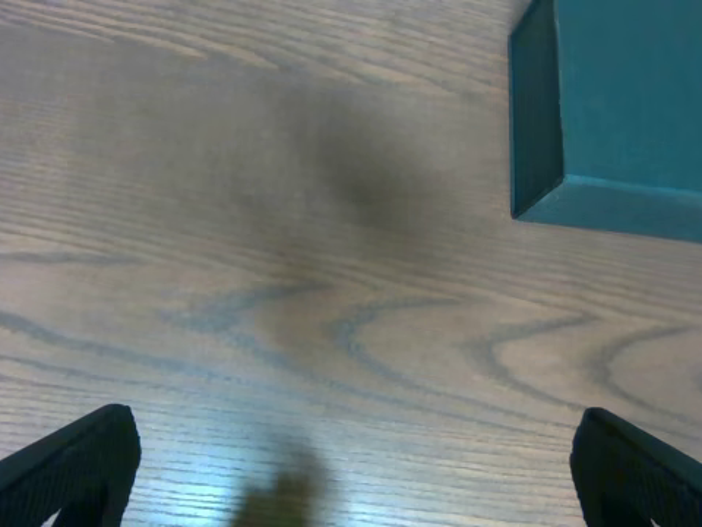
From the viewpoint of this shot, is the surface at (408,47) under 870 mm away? yes
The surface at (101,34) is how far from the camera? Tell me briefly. Roughly 389 mm.
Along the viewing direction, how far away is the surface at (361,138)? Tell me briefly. I'd say 394 mm.
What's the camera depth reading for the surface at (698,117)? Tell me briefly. Its depth is about 338 mm.
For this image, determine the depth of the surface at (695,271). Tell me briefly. 401 mm or so.
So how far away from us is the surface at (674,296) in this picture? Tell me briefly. 393 mm.
